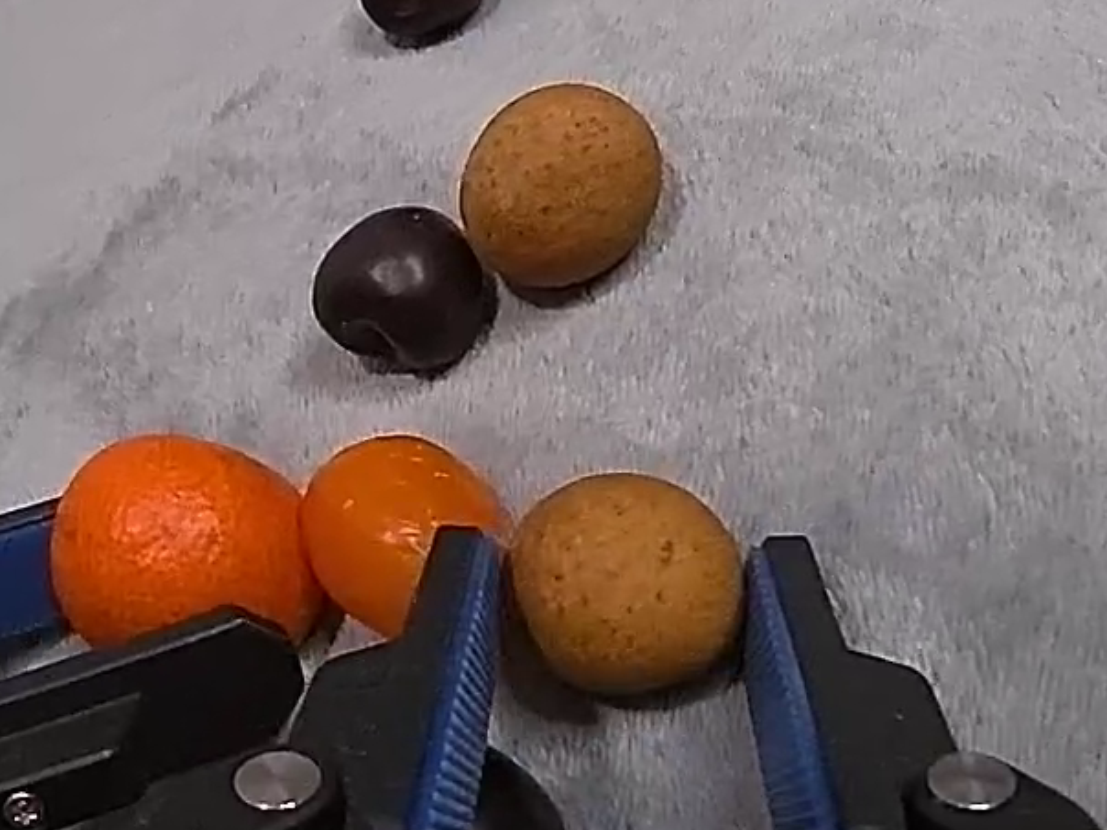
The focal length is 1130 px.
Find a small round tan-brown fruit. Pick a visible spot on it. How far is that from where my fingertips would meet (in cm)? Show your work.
Where the fingertips would meet: pixel (618, 591), depth ≈ 12.9 cm
Small round tan-brown fruit: pixel (624, 576), depth ≈ 11.4 cm
Ahead = object depth − fingertip depth = 11.4 − 12.9 = -1.5 cm
Right of the fingertips ≈ 0.0 cm
Down from the fingertips ≈ -0.6 cm
Total distance = √(ahead² + right² + down²) = √((-1.5)² + 0.0² + (-0.6)²) = 1.6 cm
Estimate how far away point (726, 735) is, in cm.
11.9
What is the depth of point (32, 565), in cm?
14.9
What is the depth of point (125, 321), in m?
0.192
